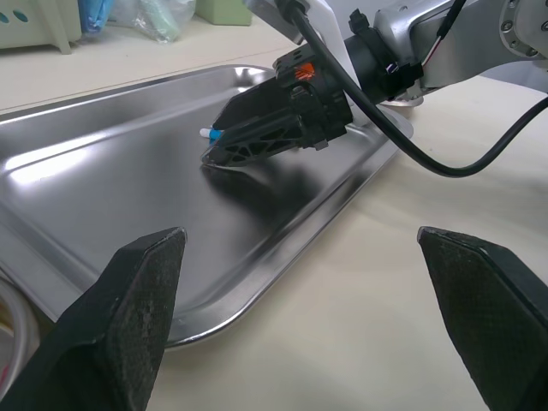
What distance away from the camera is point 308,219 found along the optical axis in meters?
0.18

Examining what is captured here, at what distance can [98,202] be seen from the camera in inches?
7.66

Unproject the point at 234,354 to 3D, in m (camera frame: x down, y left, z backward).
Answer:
(0.059, 0.016, -0.132)

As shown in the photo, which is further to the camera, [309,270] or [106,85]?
[106,85]

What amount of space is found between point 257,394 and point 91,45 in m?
0.49

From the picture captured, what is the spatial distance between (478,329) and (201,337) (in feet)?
0.27

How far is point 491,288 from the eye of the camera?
6.9cm

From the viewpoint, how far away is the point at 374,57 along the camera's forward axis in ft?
0.68

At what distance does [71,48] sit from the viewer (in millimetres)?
421

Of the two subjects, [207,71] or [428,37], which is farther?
[207,71]

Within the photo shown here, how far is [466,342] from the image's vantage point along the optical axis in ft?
0.26

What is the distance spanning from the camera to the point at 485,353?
0.237 ft

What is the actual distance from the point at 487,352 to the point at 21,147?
0.862ft

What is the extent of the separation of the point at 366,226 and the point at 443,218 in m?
0.06

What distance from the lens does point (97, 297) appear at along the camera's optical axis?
0.06 metres

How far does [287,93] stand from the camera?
0.20 meters

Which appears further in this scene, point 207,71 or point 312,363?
point 207,71

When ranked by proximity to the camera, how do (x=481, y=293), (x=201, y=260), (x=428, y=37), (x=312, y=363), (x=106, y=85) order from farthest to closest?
(x=106, y=85) → (x=428, y=37) → (x=201, y=260) → (x=312, y=363) → (x=481, y=293)

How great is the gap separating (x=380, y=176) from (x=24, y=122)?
24.9 cm

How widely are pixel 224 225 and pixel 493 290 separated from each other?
14.4cm

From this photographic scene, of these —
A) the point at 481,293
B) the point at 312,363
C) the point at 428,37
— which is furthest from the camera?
the point at 428,37

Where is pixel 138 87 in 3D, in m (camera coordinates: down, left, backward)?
(-0.099, 0.115, -0.284)

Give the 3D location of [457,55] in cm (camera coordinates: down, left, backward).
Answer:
(-9.1, -11.1, -20.4)
